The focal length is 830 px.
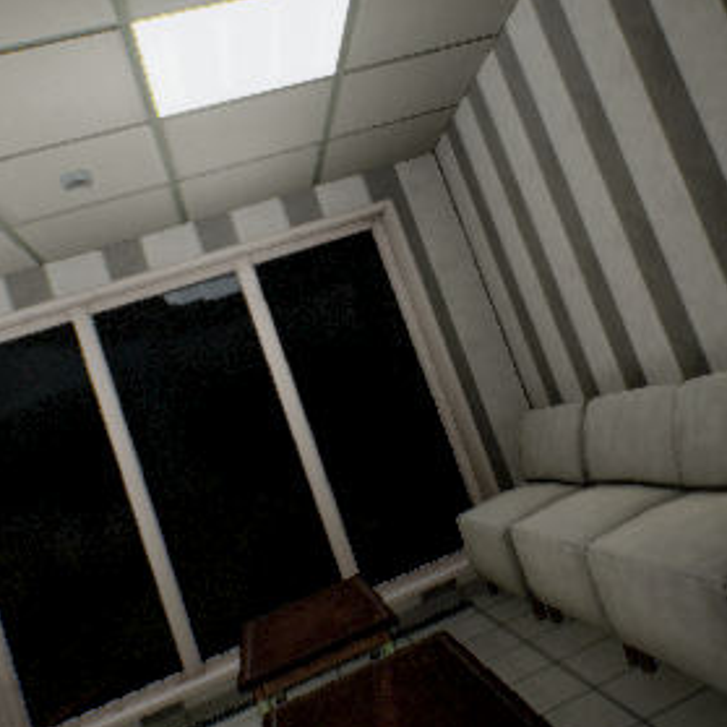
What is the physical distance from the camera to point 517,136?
4.93m

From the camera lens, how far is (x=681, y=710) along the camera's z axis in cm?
326

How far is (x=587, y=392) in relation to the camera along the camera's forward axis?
5.27m

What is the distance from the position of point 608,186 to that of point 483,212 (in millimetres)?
1936

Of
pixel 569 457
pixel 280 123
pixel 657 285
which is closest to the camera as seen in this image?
pixel 657 285

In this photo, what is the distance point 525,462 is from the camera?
616 centimetres

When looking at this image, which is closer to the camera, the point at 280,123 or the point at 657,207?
the point at 657,207

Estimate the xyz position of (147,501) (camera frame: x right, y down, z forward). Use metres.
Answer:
(-1.47, 0.93, 6.21)

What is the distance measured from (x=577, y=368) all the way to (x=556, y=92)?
1.85m

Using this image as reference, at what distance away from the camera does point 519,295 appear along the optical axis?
5839 millimetres

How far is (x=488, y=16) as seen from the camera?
4.35 meters

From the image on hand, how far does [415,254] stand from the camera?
21.3 ft

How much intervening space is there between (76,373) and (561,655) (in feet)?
12.8

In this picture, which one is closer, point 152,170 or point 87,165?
point 87,165

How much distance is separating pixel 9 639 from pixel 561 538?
3.96 metres

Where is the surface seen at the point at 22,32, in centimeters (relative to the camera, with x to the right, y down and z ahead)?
(-127, -127, 321)

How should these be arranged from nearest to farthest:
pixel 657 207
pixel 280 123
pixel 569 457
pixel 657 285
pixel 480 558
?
1. pixel 657 207
2. pixel 657 285
3. pixel 280 123
4. pixel 569 457
5. pixel 480 558

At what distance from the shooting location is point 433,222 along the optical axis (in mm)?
6550

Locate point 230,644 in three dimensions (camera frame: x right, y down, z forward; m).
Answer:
(-0.88, 1.94, 6.25)

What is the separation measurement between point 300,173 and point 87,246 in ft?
5.15

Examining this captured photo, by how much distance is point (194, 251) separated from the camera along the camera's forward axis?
632cm

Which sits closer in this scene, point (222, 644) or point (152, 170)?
point (152, 170)

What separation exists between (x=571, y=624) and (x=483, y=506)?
130 centimetres
